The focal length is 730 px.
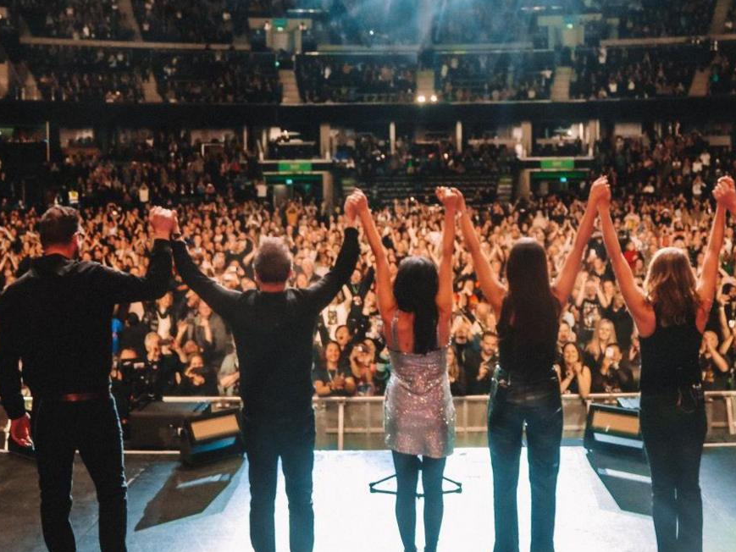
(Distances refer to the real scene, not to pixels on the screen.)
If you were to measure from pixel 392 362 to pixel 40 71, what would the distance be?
78.4ft

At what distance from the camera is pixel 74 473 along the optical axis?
4754mm

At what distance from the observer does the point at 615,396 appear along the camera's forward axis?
16.1 feet

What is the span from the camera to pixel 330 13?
87.2ft

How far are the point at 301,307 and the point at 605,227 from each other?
1.29 m

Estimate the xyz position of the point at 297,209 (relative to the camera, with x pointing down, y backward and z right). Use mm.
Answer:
(-1342, -14895, -1368)

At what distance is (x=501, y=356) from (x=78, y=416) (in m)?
1.67

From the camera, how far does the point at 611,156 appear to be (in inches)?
766

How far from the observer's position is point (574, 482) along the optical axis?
4241 mm

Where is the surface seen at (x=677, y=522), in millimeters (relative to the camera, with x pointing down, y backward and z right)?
(1031, -2992, 1295)

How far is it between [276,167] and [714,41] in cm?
1396

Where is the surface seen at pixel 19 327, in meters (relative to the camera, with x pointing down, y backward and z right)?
(0.19, -2.96, -1.33)

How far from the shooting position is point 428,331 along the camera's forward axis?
299 cm

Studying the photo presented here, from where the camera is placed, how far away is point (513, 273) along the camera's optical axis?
9.25 ft

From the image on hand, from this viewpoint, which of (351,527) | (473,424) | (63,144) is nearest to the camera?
(351,527)

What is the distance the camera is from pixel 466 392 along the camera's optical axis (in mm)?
6226

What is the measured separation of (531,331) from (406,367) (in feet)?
1.84

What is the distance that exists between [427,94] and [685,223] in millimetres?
12431

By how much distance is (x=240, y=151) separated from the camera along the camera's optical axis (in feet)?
71.7

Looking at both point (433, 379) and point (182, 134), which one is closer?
point (433, 379)

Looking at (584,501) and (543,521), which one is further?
(584,501)

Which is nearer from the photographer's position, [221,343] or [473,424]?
[473,424]

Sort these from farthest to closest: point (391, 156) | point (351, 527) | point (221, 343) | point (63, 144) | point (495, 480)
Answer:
point (63, 144) > point (391, 156) > point (221, 343) > point (351, 527) > point (495, 480)
